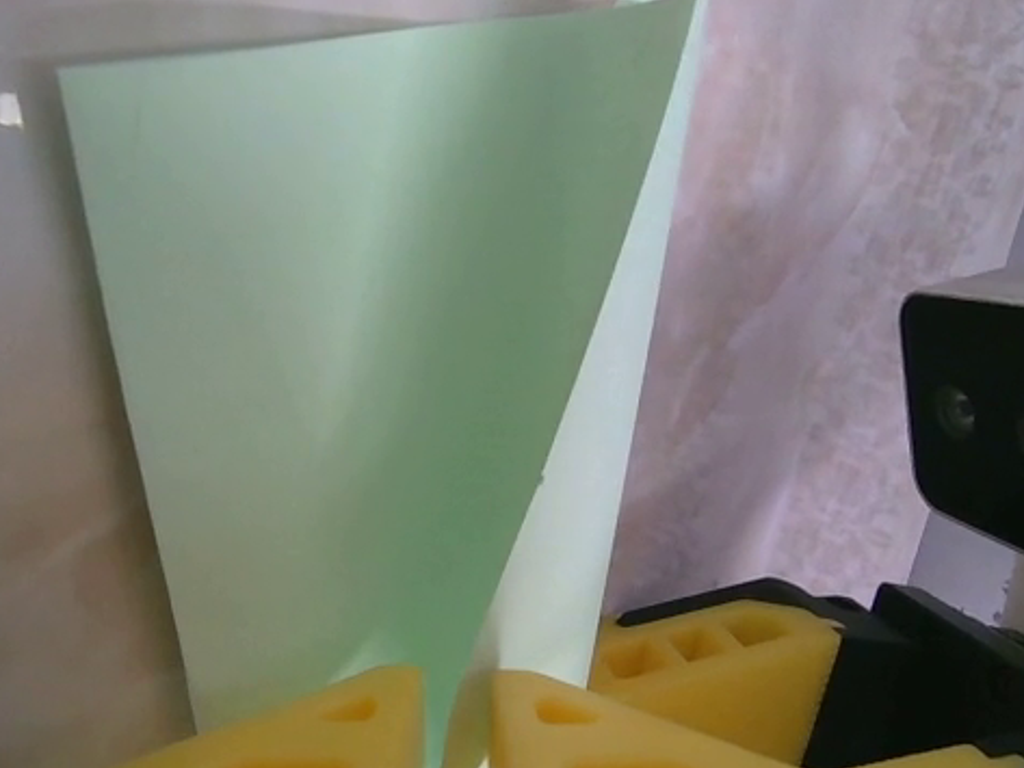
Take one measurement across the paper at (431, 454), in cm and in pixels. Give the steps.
Physical size ~ 7.3 cm
Edges: (378, 35), (460, 681)
Size in pixels = sqrt((460 - 378)**2 + (681 - 35)**2) = 651 px
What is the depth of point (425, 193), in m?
0.089
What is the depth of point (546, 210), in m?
0.101
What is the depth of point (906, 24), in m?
0.193
